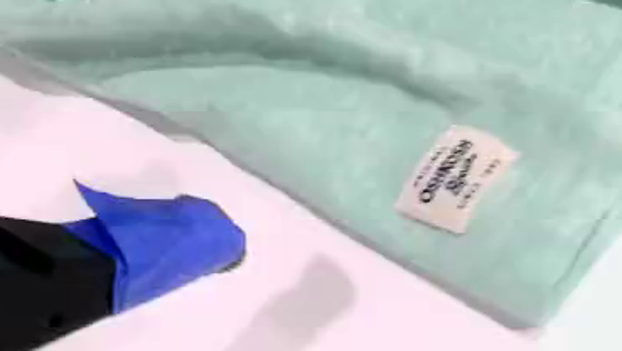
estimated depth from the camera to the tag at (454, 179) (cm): 17.7
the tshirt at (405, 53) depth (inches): 7.4
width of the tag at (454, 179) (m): 0.018
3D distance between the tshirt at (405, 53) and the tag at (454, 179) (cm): 4.0
